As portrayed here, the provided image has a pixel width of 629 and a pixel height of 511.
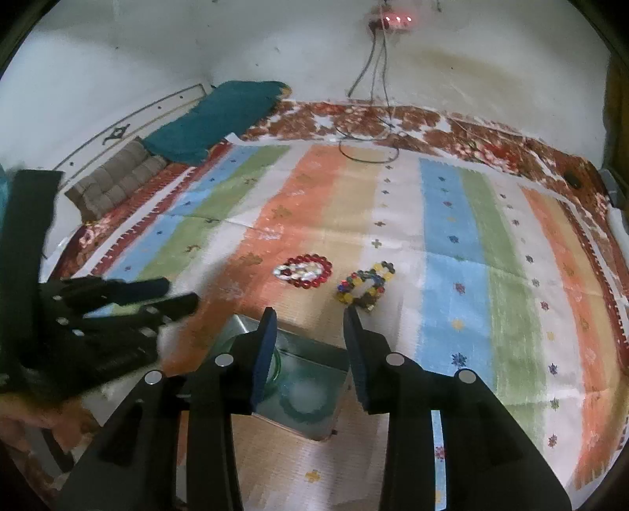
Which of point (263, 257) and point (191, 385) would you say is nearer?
point (191, 385)

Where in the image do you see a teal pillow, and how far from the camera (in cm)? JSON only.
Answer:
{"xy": [212, 118], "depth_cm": 74.7}

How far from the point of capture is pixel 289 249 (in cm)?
40.1

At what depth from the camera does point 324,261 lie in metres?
0.38

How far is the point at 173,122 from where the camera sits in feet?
2.43

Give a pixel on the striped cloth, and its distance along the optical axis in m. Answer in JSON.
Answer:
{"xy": [491, 275], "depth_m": 0.323}

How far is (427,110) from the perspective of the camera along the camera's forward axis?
0.75 metres

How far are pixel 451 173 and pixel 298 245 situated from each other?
0.47 metres

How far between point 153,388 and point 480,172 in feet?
2.62

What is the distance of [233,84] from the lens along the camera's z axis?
34.84 inches

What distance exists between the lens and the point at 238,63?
0.87 m

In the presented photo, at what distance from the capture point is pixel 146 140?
71.9cm

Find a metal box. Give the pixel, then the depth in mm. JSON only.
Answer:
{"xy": [315, 428], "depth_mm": 211}

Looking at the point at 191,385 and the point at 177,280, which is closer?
the point at 191,385

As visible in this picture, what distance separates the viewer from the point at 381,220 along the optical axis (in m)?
0.43

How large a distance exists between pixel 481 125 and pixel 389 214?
2.371 ft

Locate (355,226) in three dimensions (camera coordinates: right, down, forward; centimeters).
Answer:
(7.4, -5.5, 42.6)

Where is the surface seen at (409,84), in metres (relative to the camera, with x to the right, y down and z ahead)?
(0.382, -0.695, 0.734)

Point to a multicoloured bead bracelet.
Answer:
(366, 286)

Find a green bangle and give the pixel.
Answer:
[276, 366]

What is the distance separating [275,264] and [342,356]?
0.650 feet

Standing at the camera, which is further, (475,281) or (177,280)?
(177,280)

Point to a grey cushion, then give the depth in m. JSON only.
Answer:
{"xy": [114, 184], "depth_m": 0.586}
